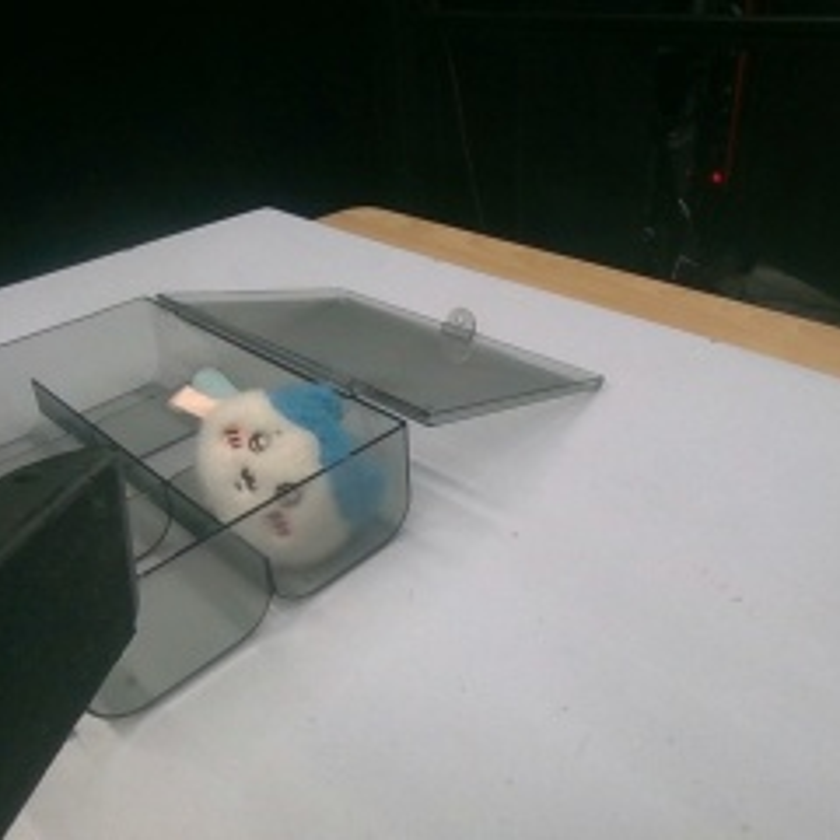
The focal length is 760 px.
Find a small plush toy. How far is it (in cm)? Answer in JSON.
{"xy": [274, 435], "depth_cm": 25.2}
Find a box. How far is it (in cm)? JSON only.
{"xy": [442, 372], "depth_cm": 36.8}
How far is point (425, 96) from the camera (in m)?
1.425
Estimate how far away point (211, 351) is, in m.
0.335
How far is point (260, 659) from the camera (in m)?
0.228
